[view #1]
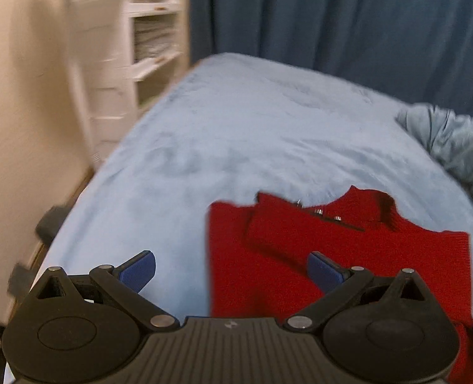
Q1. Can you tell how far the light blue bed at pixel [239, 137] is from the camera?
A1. About 459 mm.

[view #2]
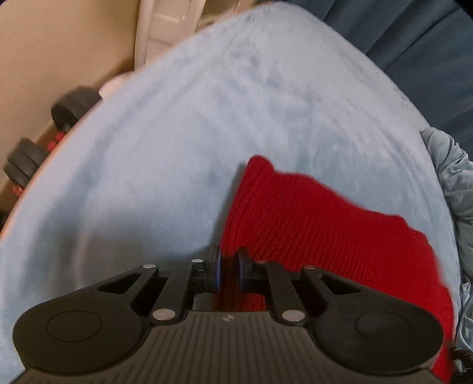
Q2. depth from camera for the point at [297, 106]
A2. About 298 mm.

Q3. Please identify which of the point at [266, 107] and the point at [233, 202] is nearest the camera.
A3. The point at [233, 202].

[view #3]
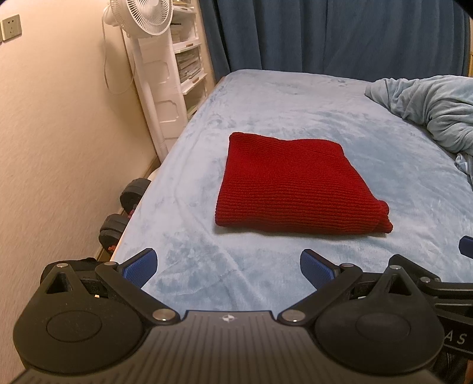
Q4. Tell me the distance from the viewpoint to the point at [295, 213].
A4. About 332 mm.

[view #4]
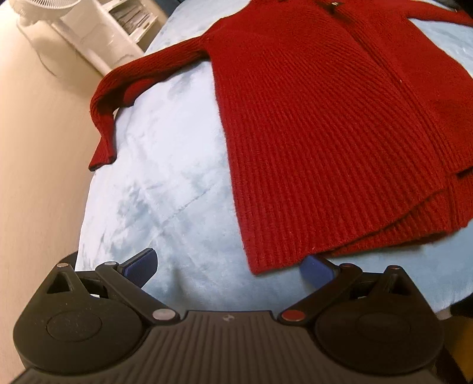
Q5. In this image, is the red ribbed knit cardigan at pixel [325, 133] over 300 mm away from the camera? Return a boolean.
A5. False

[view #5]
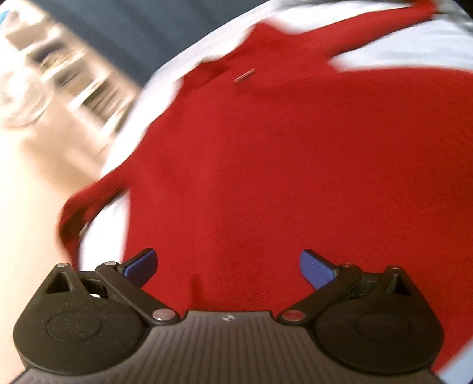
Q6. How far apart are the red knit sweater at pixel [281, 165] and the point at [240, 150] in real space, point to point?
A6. About 60 mm.

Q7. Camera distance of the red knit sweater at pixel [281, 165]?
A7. About 209 mm.

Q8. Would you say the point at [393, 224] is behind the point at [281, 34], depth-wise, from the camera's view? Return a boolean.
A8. False

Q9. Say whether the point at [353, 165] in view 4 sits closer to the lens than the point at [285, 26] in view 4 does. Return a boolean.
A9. True

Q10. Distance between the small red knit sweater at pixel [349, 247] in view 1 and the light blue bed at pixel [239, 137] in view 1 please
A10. About 295 mm.

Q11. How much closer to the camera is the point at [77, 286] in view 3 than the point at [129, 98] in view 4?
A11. 326 mm.

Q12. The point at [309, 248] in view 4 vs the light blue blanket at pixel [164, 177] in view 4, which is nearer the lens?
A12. The point at [309, 248] in view 4.

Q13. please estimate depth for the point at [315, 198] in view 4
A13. About 143 mm.

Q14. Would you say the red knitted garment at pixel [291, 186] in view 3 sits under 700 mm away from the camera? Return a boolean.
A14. True

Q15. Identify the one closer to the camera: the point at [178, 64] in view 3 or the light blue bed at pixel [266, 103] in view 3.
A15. The light blue bed at pixel [266, 103] in view 3.

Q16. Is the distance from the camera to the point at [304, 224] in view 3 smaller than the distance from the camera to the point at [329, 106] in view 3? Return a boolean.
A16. True

